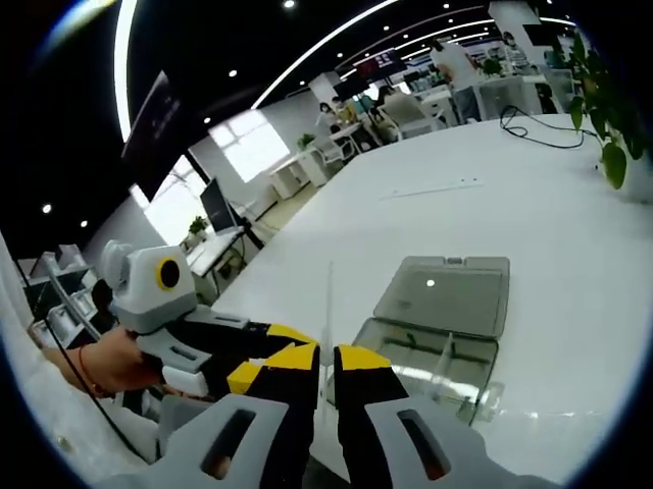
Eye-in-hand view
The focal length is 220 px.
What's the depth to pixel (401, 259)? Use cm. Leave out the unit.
37.1
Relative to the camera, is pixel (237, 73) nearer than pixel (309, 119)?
Yes
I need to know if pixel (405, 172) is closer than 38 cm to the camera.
No
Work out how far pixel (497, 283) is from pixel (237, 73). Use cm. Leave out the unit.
497.8
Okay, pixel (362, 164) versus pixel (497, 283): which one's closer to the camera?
pixel (497, 283)
